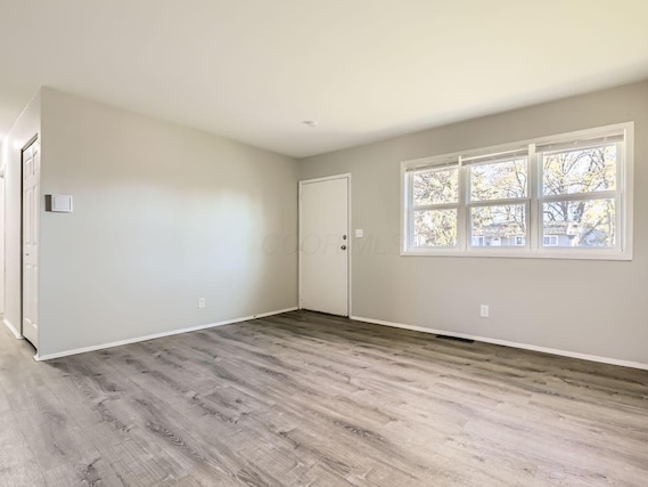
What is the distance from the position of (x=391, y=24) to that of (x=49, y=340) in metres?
3.72

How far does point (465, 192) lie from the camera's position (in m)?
3.76

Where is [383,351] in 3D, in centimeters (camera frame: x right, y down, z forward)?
(58, 106, 332)

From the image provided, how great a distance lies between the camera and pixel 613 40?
2195 mm

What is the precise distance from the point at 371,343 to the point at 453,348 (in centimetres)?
82

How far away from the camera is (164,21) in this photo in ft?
6.89

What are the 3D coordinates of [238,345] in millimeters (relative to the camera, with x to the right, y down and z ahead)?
(-877, 1045, 3538)

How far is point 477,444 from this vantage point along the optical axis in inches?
70.1

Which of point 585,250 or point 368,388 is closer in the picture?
point 368,388

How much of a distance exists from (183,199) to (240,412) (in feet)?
8.78

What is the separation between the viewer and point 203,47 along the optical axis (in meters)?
2.37

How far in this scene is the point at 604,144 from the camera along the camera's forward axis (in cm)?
293

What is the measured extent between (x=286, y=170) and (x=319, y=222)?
96 cm

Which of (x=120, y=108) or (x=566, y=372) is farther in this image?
(x=120, y=108)

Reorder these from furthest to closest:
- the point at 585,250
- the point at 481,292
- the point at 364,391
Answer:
the point at 481,292 > the point at 585,250 > the point at 364,391

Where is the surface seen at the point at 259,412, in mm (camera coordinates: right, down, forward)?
(-403, 1051, 2136)

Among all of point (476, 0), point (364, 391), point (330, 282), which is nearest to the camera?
point (476, 0)

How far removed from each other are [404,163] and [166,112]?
2.73 meters

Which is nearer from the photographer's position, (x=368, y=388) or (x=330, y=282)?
(x=368, y=388)

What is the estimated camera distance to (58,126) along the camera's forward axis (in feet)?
10.2

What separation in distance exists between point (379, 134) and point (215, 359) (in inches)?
123

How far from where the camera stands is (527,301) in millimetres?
3295

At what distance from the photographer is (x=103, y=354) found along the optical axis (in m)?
3.21
